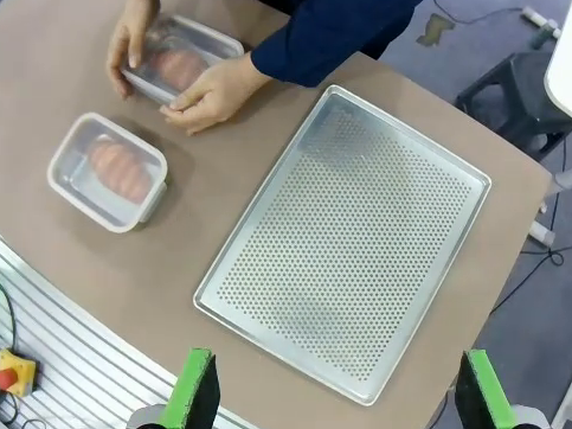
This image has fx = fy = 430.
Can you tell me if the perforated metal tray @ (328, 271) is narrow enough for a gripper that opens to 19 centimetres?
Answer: No.
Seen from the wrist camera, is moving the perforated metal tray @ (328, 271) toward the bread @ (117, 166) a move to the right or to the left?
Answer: left
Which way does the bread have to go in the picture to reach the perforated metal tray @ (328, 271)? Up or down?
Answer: down
